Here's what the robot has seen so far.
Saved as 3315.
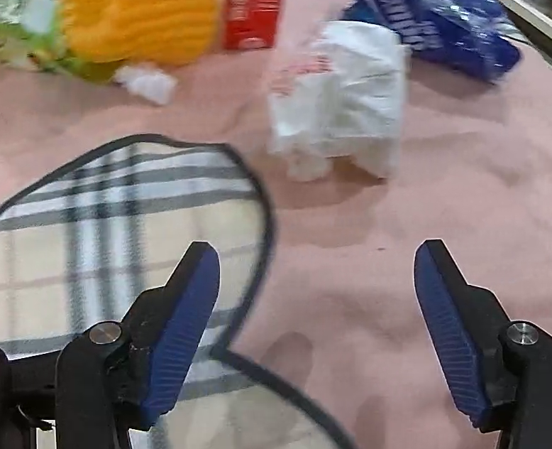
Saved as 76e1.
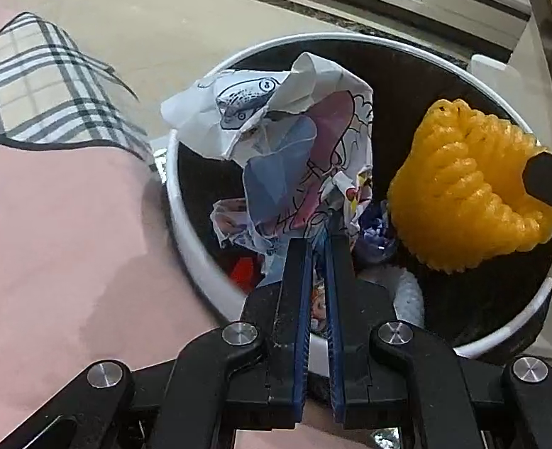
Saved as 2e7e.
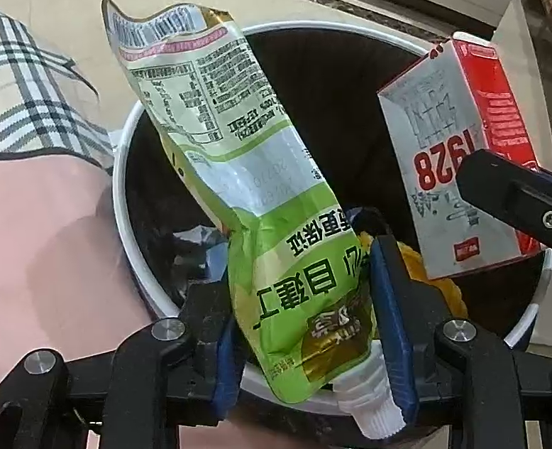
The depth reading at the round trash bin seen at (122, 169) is 165 mm.
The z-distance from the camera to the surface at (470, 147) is 142 mm.
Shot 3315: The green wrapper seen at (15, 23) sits 167 mm from the camera.
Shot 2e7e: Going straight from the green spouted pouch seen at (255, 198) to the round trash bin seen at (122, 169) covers 85 mm.
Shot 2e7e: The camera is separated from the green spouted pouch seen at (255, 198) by 104 mm.
